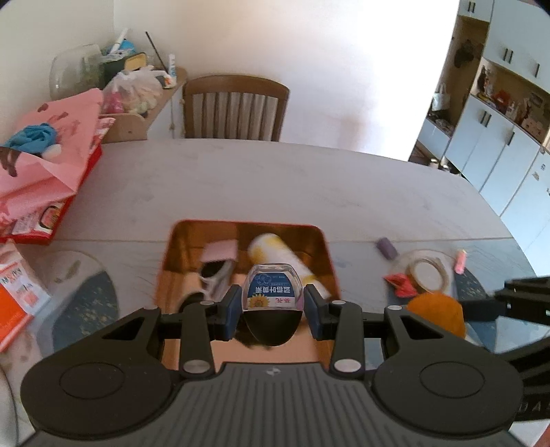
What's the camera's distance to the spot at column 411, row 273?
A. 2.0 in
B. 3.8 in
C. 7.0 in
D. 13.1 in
D
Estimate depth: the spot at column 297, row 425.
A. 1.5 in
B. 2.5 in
A
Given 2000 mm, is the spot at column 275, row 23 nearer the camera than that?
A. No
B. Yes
B
